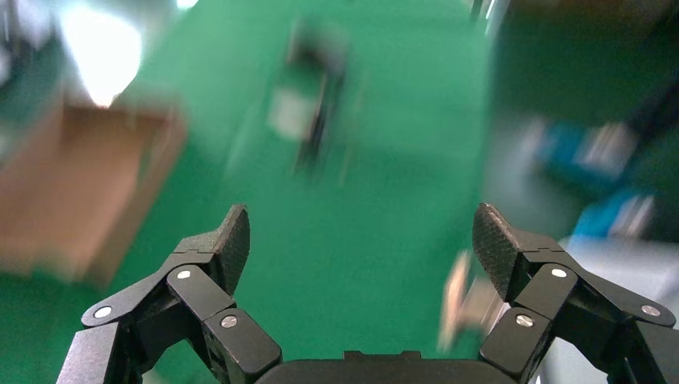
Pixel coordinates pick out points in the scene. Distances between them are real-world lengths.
<question>Compute the norm of the vector from pixel (300, 203) to pixel (154, 299).</question>
<answer>27.5 cm</answer>
<question>Please compute the straight-line distance between the blurred brown box at pixel (77, 192) and pixel (99, 318).</question>
<answer>36.7 cm</answer>
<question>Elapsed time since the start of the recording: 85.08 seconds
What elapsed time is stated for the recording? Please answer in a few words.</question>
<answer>85.08 seconds</answer>
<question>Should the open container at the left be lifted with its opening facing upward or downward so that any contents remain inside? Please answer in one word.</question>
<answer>Upward</answer>
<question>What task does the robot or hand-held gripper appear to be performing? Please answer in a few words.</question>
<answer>Moving over a green work surface</answer>
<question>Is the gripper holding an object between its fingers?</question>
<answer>No, there is nothing between the gripper's fingers.</answer>
<question>How far does the camera sit from pixel (154, 299)?</question>
<answer>10.0 cm</answer>
